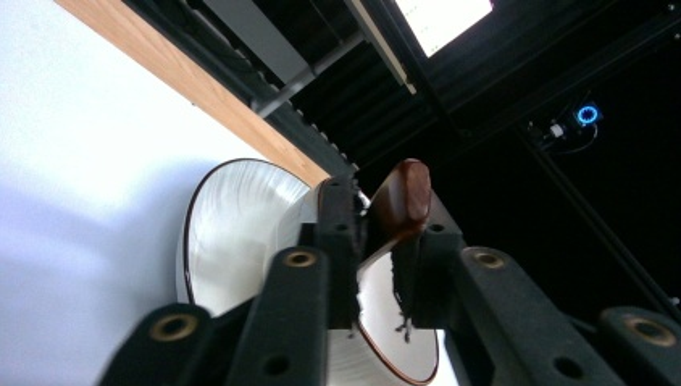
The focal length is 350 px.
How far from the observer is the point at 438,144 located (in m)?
1.41

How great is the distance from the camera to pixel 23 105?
14.2 cm

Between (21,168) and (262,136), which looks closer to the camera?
(21,168)

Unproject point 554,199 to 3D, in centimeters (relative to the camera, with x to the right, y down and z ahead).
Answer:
(70.2, 2.1, 114.3)

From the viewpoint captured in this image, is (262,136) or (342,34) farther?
(342,34)

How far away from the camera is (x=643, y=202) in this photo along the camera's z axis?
3.393ft

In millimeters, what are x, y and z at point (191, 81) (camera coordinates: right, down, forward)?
(-131, -98, 304)

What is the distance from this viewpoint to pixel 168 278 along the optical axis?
0.16 metres

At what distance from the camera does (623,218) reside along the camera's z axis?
1039 millimetres

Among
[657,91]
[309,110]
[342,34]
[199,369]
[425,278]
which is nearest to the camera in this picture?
[199,369]

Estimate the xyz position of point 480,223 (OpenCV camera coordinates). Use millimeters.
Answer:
(501, 110, 1253)

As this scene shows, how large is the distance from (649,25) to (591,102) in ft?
0.89

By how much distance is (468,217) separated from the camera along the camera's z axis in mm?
1288

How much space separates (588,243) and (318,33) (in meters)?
1.52

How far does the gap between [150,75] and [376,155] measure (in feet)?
8.59

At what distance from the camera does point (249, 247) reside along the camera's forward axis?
20.2cm

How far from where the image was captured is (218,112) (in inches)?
12.44

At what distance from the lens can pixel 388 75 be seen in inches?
90.30

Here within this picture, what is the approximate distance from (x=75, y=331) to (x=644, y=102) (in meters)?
1.57

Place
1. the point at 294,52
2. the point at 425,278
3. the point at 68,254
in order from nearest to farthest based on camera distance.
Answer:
the point at 425,278
the point at 68,254
the point at 294,52

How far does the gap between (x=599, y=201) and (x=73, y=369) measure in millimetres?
1339

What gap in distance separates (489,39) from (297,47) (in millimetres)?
1017

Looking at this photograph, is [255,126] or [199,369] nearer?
[199,369]
